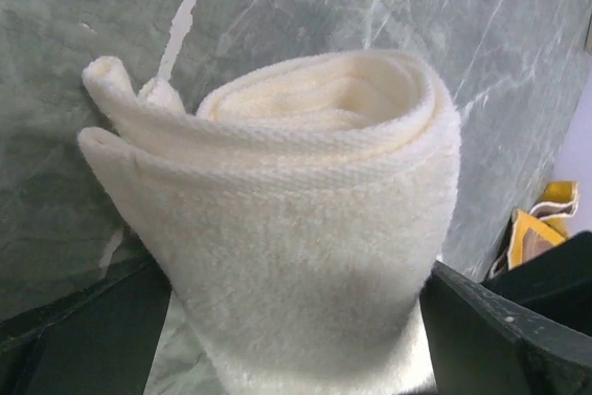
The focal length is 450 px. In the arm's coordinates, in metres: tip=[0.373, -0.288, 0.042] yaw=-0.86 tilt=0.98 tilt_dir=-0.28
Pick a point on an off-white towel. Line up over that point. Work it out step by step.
Off-white towel: pixel (282, 193)
Going straight down, the gripper lands at: (221, 234)
Offset right in the image ≈ -0.028 m (measured parallel to the ground, though from here the point appears right of the landing spot)
Offset up in the image ≈ 0.040 m
Image right, in the arm's axes = (cos(yaw), sin(yaw)) = (cos(-0.86), sin(-0.86)) = (0.652, -0.758)
Image up, in the arm's axes = (-sin(yaw), cos(yaw)) = (0.758, 0.652)
Move = offset right × image right + offset up × image up = -0.028 × (0.652, -0.758) + 0.040 × (0.758, 0.652) = (0.012, 0.047) m
Goal = tip + move = (0.373, -0.288) + (0.012, 0.047) = (0.385, -0.241) m
Length of the move = √(0.012² + 0.047²) = 0.049 m
Lined up before moving (within 0.02 m)? 0.049 ≥ 0.02, so no
